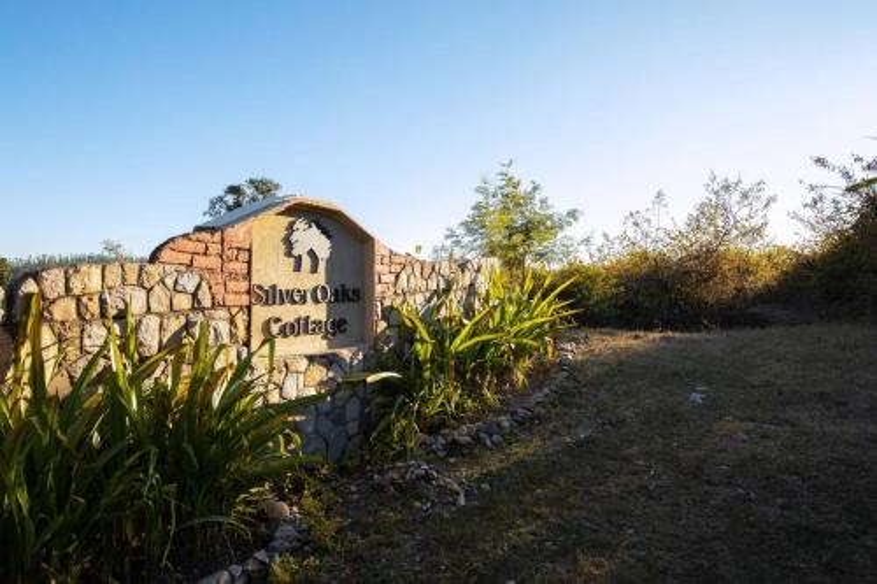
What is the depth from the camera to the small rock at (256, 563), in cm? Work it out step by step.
Edge pixels: (245, 566), (270, 560)
Real size parallel to the image plane ~ 11.7 cm
Apparent size = sqrt((270 - 245)**2 + (566 - 560)**2) = 26 px
Focal length ~ 570 px
Distance = focal length * real size / apparent size = 570 * 11.7 / 26 = 256.5 cm
